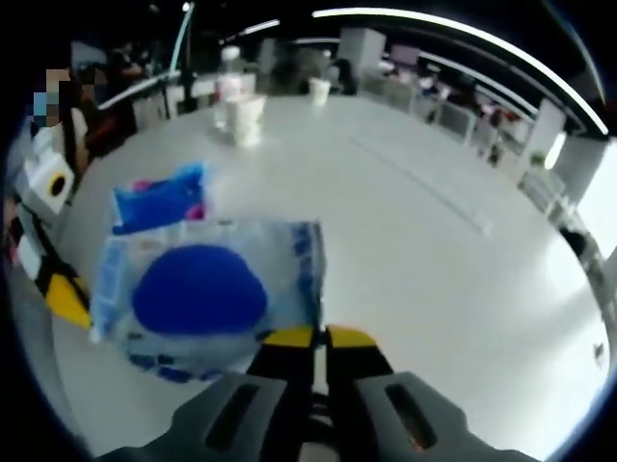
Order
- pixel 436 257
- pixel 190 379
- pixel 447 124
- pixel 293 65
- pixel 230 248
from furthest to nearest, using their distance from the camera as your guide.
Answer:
pixel 293 65 → pixel 447 124 → pixel 436 257 → pixel 230 248 → pixel 190 379

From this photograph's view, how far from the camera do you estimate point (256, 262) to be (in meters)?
0.152

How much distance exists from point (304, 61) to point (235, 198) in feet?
16.762

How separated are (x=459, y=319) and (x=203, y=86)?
2011mm

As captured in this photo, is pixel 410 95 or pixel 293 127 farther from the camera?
pixel 410 95

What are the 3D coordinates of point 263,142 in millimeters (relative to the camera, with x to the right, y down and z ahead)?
(-90, -156, 316)

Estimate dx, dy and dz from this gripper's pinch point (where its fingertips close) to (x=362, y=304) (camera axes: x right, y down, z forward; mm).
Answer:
(24, -1, 23)

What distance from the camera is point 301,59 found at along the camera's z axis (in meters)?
3.417

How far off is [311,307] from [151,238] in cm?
15.3

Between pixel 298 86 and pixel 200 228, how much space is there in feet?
16.398

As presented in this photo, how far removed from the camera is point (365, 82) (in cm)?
209.2

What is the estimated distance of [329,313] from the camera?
0.143 meters

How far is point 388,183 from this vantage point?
0.278m

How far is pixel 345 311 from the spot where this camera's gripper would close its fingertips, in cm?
2.1

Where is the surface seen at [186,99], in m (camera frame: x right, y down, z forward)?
(-0.498, -0.516, 0.536)

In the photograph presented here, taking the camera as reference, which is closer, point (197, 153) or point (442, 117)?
point (197, 153)

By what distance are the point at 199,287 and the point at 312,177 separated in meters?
0.190

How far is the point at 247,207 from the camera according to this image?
0.675 feet

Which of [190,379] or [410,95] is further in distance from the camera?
[410,95]

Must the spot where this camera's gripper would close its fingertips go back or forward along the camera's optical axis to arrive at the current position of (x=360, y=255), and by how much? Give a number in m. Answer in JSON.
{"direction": "forward", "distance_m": 0.056}

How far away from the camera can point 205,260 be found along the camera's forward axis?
139 mm

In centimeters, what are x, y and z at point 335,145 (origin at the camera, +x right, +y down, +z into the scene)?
(3.2, -15.8, 34.1)

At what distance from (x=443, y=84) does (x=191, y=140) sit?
334.8 cm

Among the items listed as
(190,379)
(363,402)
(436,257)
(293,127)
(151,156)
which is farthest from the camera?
(293,127)

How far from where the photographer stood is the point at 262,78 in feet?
11.916

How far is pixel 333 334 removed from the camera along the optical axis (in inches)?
3.66

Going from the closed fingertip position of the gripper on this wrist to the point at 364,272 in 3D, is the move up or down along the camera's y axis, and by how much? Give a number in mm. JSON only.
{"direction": "up", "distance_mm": 22}
